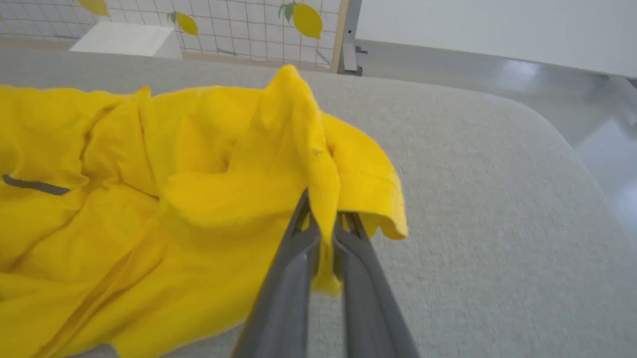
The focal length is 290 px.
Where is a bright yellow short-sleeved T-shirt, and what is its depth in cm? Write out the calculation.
Location: (117, 210)
Opposite edges: (166, 93), (177, 347)
Span in pixels = sqrt((177 - 166)**2 + (347 - 93)**2) = 254 px
Physical span ~ 16.5 cm
Distance from the camera = focal length * physical span / span in pixels = 290 * 16.5 / 254 = 18.8 cm
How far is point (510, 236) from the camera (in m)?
0.247
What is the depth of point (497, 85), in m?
0.987
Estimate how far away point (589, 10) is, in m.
0.820
